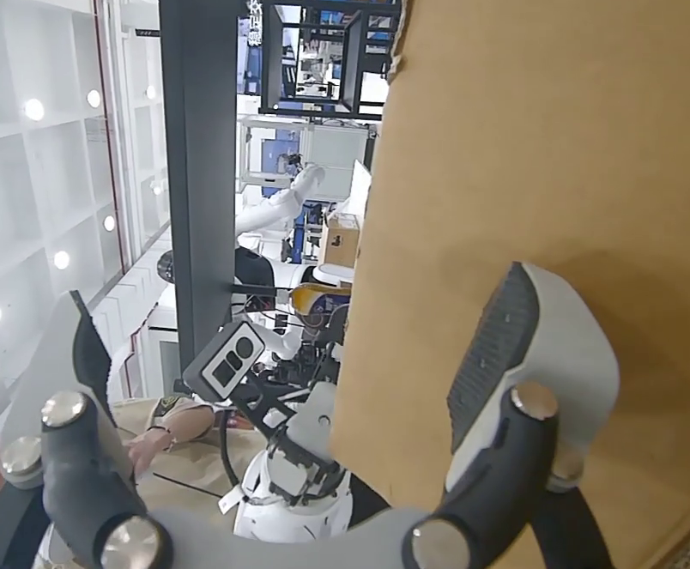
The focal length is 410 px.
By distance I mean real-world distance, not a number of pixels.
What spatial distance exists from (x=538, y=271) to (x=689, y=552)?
95 millimetres

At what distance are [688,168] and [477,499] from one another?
3.42 inches

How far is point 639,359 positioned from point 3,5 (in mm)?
5329

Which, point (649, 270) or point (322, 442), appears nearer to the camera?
point (649, 270)

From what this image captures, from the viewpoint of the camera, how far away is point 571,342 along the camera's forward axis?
8.4 centimetres

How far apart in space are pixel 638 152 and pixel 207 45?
0.57m

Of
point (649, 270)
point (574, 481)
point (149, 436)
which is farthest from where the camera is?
point (149, 436)

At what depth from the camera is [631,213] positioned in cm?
10.3

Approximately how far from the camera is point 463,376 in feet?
0.32

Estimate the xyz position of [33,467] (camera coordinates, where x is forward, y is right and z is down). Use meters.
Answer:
(0.073, -0.057, 0.034)

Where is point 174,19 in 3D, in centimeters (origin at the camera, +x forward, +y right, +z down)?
(42.1, -19.1, -29.4)

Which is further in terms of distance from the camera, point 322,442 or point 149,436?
point 149,436

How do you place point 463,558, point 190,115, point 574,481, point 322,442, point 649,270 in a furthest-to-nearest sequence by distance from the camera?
point 190,115, point 322,442, point 649,270, point 574,481, point 463,558

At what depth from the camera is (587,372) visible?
0.271ft

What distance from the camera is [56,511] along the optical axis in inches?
2.53

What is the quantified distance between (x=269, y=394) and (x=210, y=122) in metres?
0.41

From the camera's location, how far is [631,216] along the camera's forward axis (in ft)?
0.34

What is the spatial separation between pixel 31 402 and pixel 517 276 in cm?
10.7

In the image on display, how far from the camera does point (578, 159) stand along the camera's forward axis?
105 millimetres

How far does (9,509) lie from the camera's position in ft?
0.23

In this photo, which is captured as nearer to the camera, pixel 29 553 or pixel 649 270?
pixel 29 553

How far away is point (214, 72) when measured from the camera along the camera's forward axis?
0.56 metres

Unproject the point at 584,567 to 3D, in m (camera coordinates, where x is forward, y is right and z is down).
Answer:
(0.077, 0.042, 0.050)
